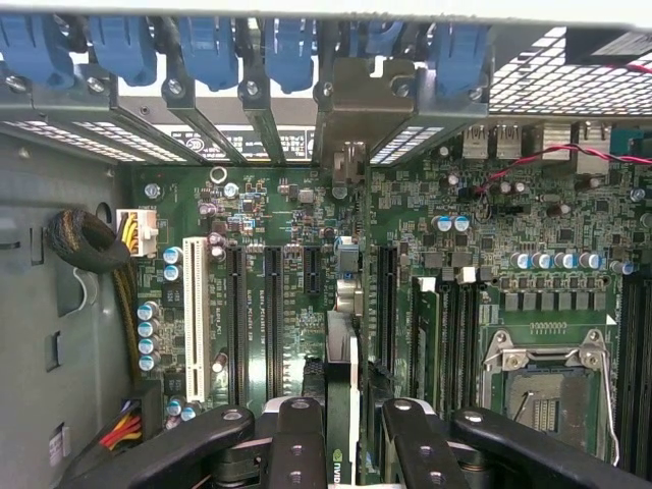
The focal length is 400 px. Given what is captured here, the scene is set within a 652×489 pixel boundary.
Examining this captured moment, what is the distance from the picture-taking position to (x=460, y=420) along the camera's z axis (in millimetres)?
98

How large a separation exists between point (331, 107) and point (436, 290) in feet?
0.44

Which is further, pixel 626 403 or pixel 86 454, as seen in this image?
pixel 626 403

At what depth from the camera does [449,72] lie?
0.324 feet

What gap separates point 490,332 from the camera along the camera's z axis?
0.744 feet

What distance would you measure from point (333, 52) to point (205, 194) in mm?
130

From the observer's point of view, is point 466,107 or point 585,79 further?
point 585,79

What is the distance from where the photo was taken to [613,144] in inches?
8.50

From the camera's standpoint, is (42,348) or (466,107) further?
(42,348)

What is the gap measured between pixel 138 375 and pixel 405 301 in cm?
15.2

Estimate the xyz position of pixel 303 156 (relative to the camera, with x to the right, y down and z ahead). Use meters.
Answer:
(-0.011, -0.047, 0.204)

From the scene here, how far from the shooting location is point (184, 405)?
0.22 m

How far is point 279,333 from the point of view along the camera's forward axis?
0.22 meters

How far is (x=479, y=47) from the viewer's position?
9.5 cm

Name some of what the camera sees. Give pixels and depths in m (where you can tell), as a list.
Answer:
- gpu (342, 346)
- motherboard (530, 204): 0.223 m

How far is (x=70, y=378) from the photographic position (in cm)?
17.0

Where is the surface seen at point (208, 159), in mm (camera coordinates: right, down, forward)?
(-58, -45, 200)

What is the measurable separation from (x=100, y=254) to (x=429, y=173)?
0.17 m
